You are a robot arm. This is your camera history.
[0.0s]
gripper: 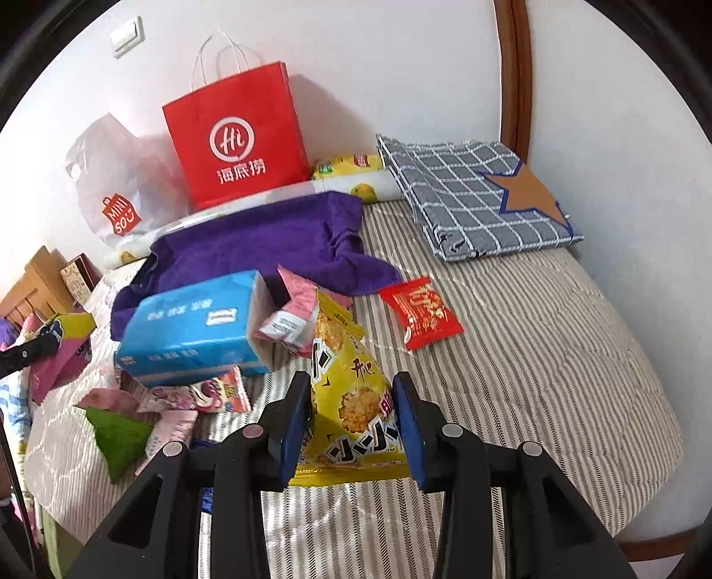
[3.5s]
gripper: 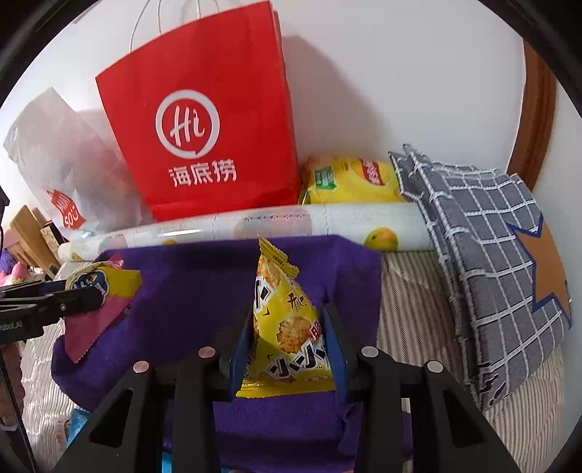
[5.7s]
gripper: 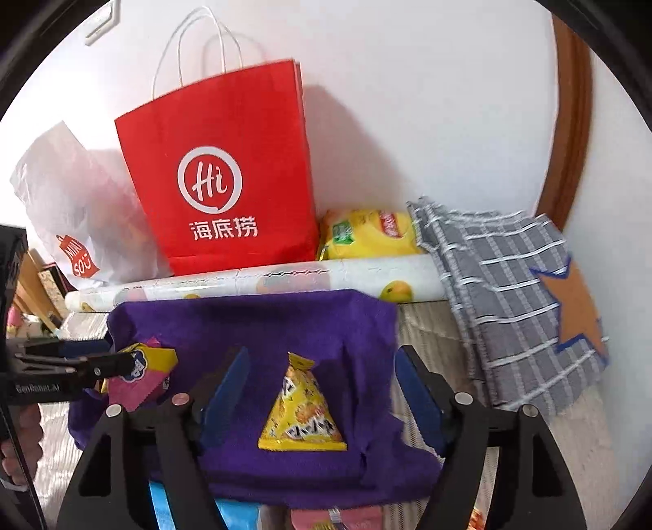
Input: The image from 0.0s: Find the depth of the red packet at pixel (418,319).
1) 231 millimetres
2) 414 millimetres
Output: 1
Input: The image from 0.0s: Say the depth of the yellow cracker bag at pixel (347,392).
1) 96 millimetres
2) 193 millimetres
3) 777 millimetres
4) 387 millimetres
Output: 1
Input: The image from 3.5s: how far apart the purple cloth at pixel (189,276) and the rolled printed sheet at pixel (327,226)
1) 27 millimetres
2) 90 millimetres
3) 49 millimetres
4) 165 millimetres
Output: 4
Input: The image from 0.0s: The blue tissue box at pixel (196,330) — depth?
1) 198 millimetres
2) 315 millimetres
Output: 1
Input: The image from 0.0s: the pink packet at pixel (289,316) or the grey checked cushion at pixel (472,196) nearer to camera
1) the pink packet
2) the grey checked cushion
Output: 1
